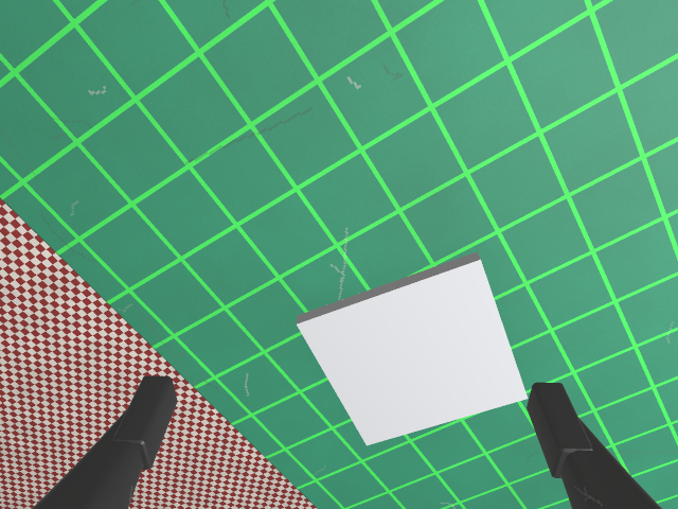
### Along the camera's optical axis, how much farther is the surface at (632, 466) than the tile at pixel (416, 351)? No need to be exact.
about 0.04 m

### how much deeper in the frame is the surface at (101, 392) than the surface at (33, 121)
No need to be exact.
about 1.14 m

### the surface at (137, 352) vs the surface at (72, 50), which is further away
the surface at (137, 352)

